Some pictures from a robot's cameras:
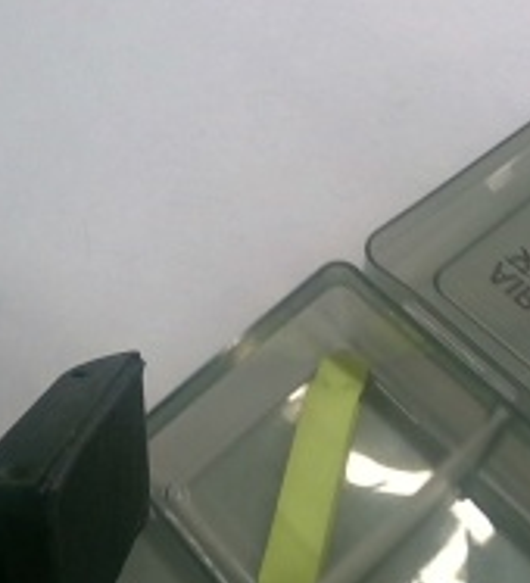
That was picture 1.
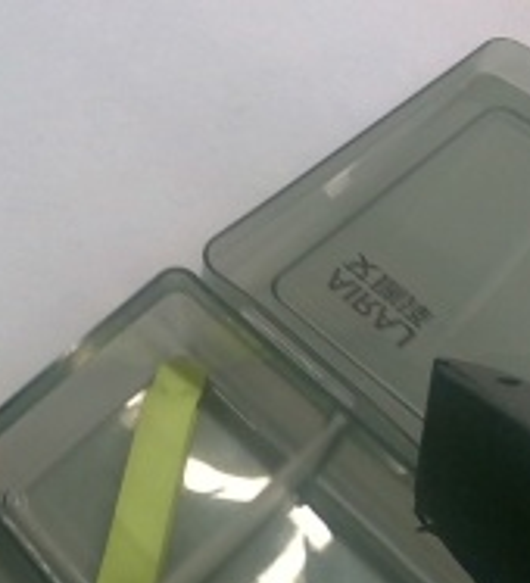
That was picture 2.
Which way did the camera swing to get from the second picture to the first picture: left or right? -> Left.
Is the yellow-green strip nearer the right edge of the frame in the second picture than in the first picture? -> No.
